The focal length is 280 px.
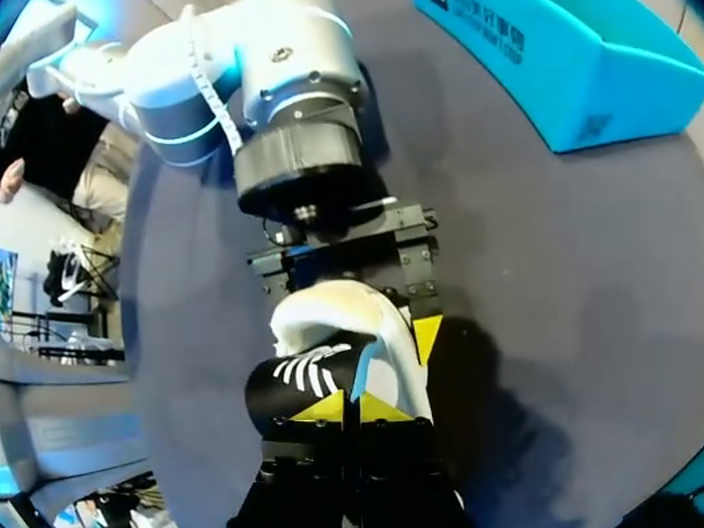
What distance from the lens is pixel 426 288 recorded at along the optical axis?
0.17 metres

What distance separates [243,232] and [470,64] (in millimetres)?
340

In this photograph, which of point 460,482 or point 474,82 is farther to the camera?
point 474,82

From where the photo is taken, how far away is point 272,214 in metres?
0.14

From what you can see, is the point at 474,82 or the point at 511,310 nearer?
the point at 511,310

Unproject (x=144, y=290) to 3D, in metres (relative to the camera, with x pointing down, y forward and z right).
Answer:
(0.032, 0.340, -0.314)

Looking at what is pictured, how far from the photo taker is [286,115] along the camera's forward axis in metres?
0.17

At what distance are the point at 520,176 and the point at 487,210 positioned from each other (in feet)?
0.17

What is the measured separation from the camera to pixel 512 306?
7.72 inches

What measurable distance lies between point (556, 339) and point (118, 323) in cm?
243.0

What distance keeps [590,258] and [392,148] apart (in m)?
0.21

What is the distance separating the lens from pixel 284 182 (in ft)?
0.37

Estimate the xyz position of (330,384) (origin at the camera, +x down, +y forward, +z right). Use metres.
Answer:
(0.049, 0.107, -0.009)

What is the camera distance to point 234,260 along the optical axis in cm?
29.0

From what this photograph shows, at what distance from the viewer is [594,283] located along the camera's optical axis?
0.17m

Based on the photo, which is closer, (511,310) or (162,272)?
(511,310)

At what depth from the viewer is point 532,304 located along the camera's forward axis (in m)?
0.19
